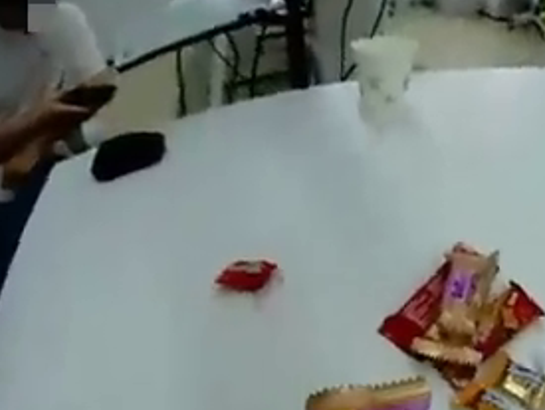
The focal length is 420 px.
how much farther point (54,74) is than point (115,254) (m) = 0.591
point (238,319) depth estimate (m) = 0.284
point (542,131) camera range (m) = 0.414
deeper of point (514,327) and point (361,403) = point (514,327)
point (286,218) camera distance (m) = 0.359
